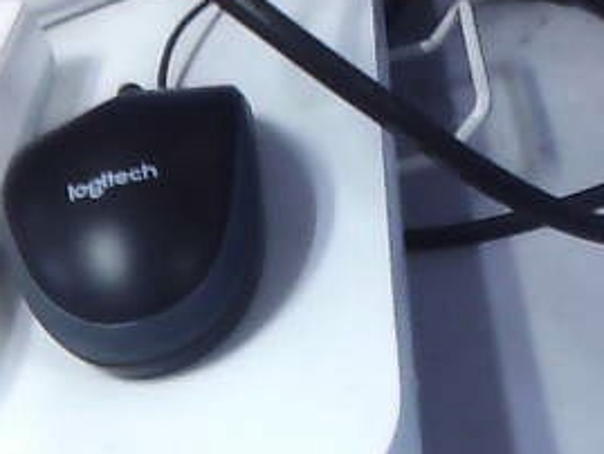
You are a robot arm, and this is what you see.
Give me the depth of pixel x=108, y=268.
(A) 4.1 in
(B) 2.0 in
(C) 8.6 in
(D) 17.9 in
C
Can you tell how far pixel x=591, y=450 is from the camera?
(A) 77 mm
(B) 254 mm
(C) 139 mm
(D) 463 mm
B
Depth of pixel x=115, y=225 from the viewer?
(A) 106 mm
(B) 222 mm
B
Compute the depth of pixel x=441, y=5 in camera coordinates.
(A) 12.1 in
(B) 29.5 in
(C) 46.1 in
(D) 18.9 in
D
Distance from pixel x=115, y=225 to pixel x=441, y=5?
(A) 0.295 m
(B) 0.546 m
A
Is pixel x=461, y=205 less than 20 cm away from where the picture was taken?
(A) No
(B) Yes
A
